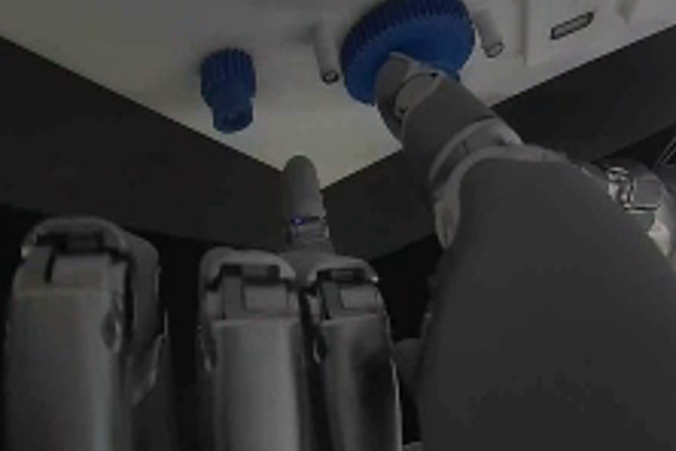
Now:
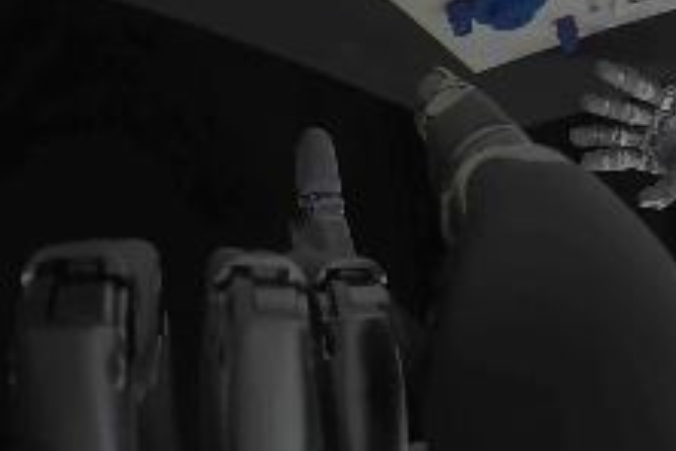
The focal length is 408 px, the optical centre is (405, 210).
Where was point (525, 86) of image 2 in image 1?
[402, 196]
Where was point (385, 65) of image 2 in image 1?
[163, 194]
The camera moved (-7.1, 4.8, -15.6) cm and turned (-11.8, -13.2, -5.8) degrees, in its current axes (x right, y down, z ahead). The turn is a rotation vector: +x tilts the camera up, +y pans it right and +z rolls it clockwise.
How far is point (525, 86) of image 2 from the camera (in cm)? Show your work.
In image 1: (402, 196)
Lens distortion: too large to triangulate
Depth by eye ≈ 54.4 cm
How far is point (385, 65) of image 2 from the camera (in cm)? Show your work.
In image 1: (163, 194)
Lens distortion: too large to triangulate
Depth by eye ≈ 40.4 cm
